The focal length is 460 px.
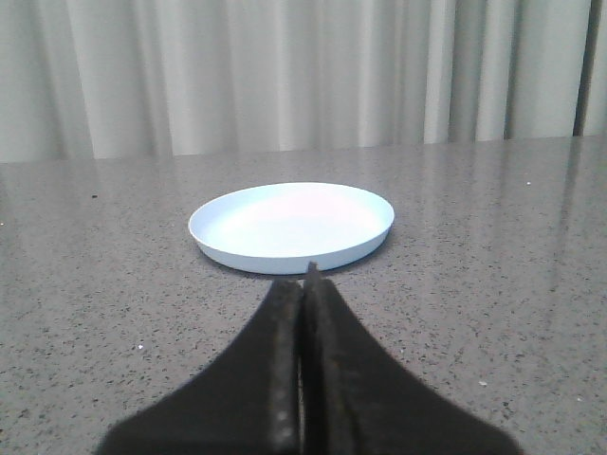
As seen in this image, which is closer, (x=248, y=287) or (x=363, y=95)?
(x=248, y=287)

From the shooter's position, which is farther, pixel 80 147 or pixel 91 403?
pixel 80 147

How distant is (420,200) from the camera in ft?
1.652

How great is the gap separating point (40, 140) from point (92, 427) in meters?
0.670

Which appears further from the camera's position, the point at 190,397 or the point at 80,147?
the point at 80,147

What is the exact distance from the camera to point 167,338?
0.937ft

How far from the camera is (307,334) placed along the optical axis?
10.6cm

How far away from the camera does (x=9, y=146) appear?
2.478 feet

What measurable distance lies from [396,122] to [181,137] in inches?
13.93

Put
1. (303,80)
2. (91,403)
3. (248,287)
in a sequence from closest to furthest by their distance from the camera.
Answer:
(91,403), (248,287), (303,80)

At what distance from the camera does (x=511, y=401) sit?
226 millimetres

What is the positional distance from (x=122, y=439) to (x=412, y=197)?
0.483 metres

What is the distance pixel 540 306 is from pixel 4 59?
0.790 metres

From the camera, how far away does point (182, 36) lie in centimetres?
69.4

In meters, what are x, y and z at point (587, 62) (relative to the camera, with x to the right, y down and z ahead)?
(0.450, -0.229, 0.744)

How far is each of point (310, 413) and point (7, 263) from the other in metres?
0.396

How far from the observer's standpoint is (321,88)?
0.750m

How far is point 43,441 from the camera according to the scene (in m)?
0.215

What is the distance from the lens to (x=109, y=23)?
0.703 meters

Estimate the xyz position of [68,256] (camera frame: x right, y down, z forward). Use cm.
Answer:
(-20.4, 4.3, 40.5)

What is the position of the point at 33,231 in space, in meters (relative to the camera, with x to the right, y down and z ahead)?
(-0.269, 0.025, 0.465)

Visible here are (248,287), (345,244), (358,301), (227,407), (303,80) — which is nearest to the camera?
(227,407)

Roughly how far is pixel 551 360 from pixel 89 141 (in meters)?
0.729
